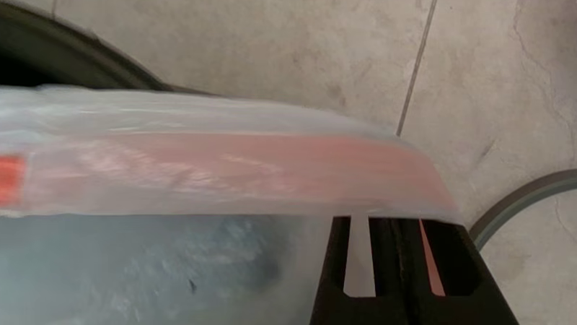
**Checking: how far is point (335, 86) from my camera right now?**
0.386 m

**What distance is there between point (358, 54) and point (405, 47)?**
0.039 m

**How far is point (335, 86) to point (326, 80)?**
0.009 m

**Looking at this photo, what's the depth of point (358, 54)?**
0.381 m

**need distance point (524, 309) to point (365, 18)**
0.279 m

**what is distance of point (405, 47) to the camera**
0.373 m

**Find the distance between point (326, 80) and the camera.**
0.387 m

